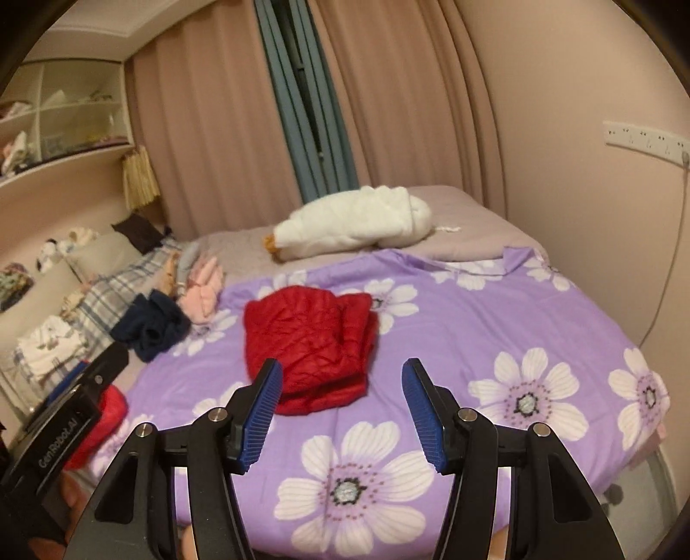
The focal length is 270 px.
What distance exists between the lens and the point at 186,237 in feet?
5.080

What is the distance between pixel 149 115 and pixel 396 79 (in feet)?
5.280

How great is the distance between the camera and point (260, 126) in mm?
1245

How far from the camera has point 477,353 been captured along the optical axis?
45.4 centimetres

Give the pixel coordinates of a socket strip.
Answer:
(644, 140)

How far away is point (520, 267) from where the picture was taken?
661mm

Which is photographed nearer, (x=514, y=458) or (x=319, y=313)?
(x=514, y=458)

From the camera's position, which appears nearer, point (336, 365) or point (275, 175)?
point (336, 365)

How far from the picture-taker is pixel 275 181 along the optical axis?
1409 millimetres

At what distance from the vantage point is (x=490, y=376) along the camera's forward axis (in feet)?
1.306

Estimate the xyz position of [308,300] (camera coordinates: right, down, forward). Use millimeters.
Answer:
(-80, 11, 581)

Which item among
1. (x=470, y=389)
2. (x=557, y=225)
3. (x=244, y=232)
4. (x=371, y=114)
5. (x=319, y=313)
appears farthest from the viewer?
(x=244, y=232)

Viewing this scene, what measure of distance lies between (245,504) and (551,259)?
129.9 cm

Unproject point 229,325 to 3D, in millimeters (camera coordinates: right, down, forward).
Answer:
(-354, 94, 762)

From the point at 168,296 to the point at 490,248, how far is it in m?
1.106

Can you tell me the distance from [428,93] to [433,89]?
0.041m

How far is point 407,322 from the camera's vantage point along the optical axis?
596 mm

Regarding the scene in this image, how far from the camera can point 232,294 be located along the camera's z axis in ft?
2.896
